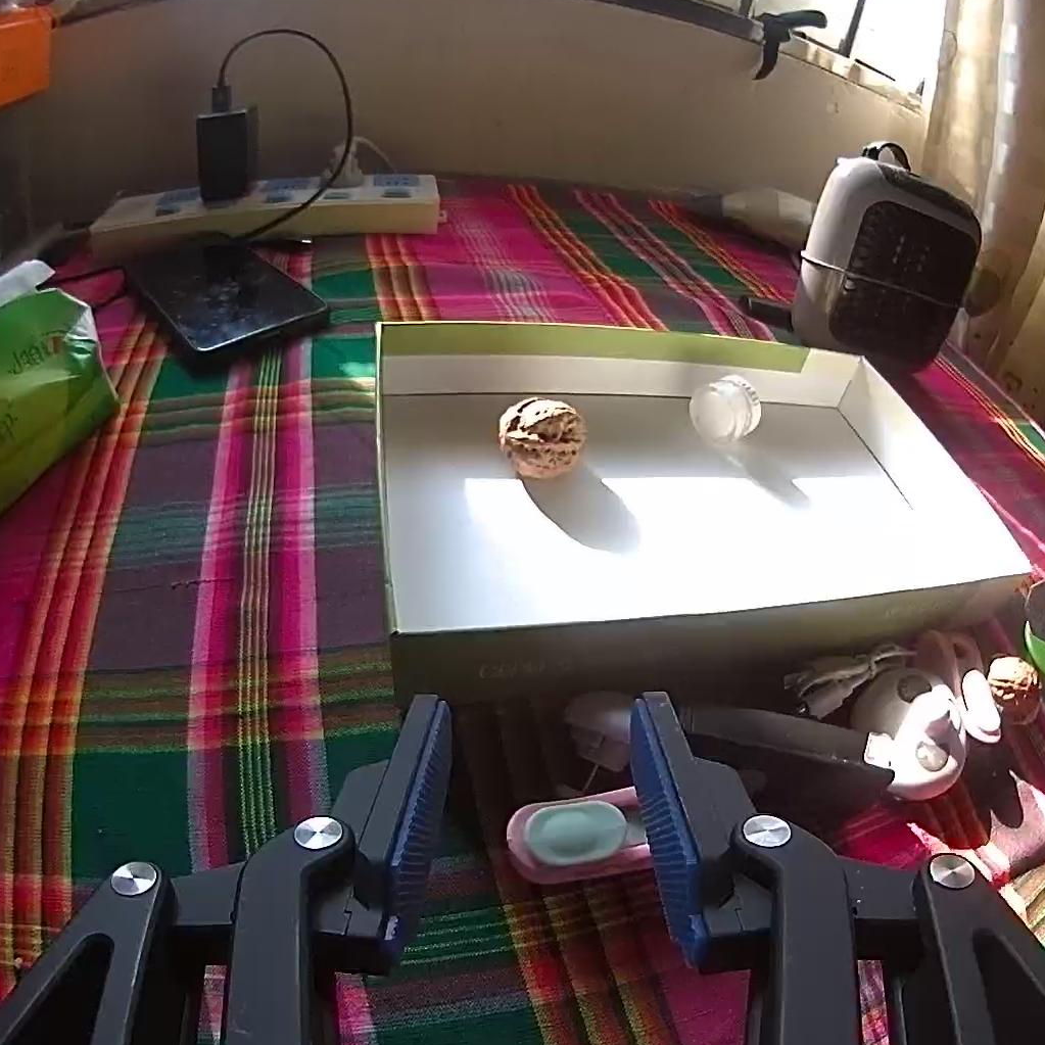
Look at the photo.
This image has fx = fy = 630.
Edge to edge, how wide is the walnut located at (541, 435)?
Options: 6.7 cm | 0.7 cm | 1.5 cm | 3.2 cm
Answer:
3.2 cm
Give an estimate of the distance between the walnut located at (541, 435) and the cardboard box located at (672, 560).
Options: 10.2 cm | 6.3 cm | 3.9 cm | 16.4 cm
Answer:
6.3 cm
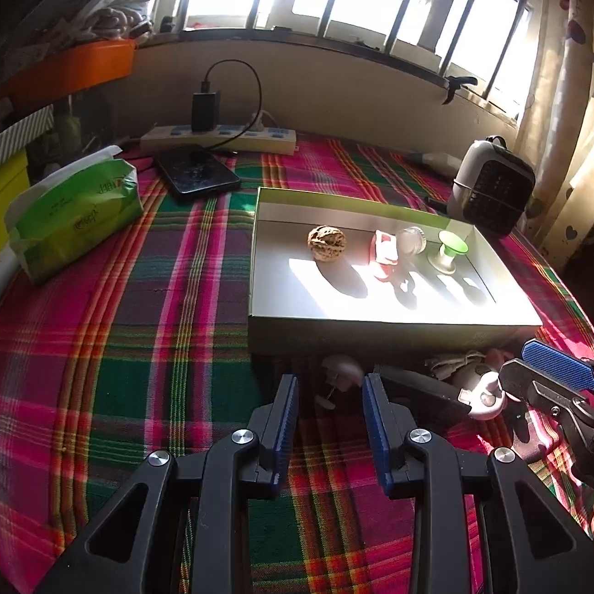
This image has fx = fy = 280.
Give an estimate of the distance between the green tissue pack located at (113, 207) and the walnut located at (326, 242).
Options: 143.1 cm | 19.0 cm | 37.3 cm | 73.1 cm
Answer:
19.0 cm
